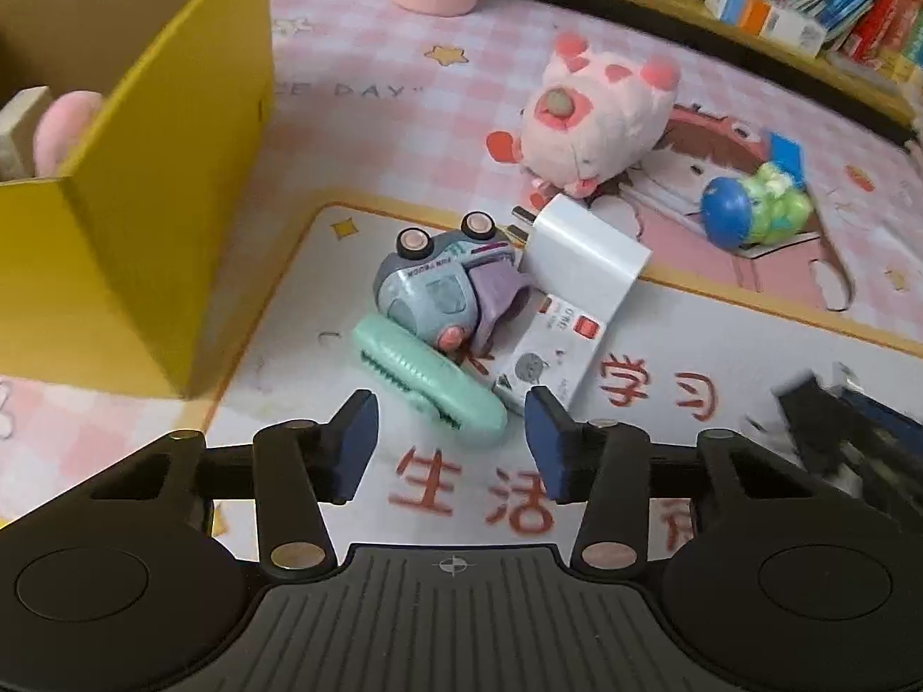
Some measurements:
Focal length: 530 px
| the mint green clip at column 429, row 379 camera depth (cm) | 19.4 |
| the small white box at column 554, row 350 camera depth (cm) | 22.0 |
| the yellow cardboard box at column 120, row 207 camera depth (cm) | 13.6 |
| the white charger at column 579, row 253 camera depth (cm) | 22.6 |
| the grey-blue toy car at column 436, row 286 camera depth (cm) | 20.5 |
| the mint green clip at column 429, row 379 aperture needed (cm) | 2.2 |
